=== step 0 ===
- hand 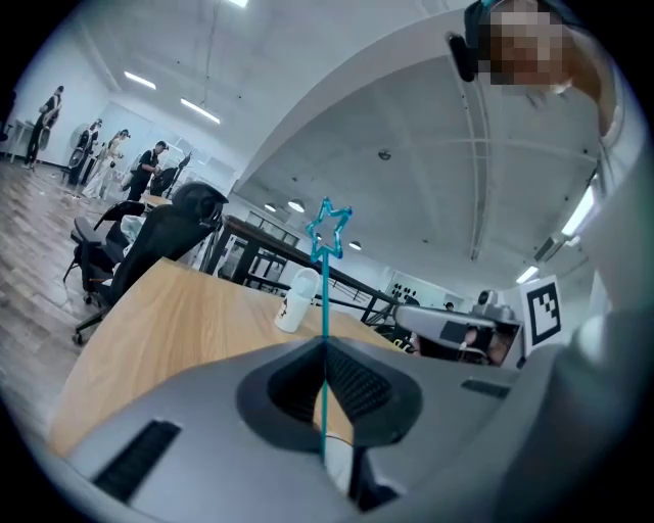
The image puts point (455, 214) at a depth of 2.9 m.
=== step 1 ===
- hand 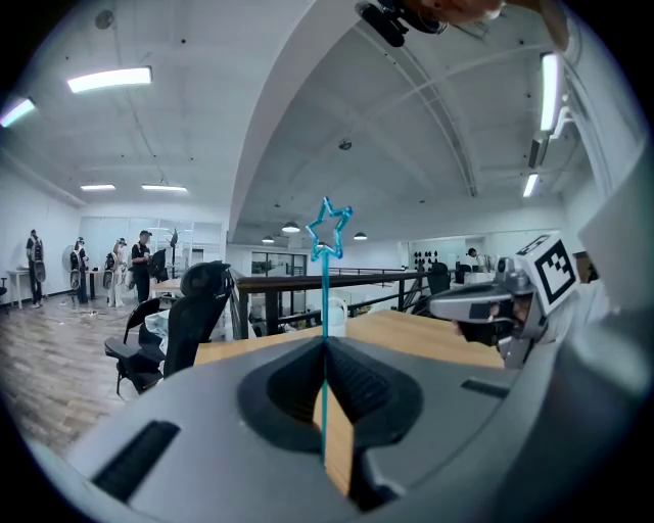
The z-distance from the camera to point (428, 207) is 4.6 m.
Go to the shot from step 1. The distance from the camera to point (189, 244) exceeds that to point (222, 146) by 1.0 m.
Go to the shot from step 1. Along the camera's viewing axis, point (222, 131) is 2.1 m out.
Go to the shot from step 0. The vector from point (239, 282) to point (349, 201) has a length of 4.7 m.
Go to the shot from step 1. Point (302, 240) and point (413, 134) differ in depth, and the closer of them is point (413, 134).
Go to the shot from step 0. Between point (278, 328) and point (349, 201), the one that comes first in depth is point (278, 328).
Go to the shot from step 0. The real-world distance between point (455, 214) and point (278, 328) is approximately 4.3 m.
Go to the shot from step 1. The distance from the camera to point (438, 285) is 1.7 m.
